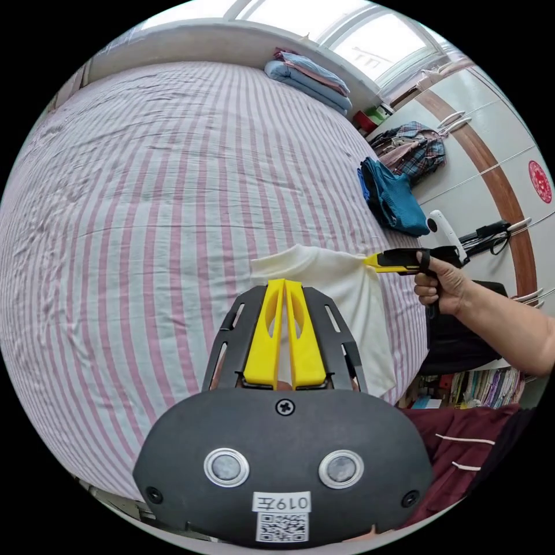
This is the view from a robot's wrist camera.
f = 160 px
Q: In three-dimensional space, how far apart are the surface at column 166, row 272 and the surface at column 148, row 314? I need it in inches. A rough figure will do. Leave out the unit.
A: 2
Q: Distance of the surface at column 272, row 133 from the lens? I need it in inches. A rough figure will do. Leave out the unit.
A: 11
Q: For this image, is the surface at column 166, row 272 less than 3 in away from the camera? Write 1 for yes and 0 for no.
A: 0
Q: The surface at column 359, row 226 or the surface at column 271, row 174, farther from camera?
A: surface at column 359, row 226
Q: Any idea how far the surface at column 272, row 133 is from the surface at column 271, row 174? I need it in inches. A rough figure will do. Leave out the unit.
A: 6
Q: 8.1 in: is the surface at column 148, row 314 farther than that from the camera? Write 1 for yes and 0 for no.
A: 0
Q: What depth does the camera see the surface at column 317, row 233 at? I need it in inches. A rough figure will do. Leave out the unit.
A: 10
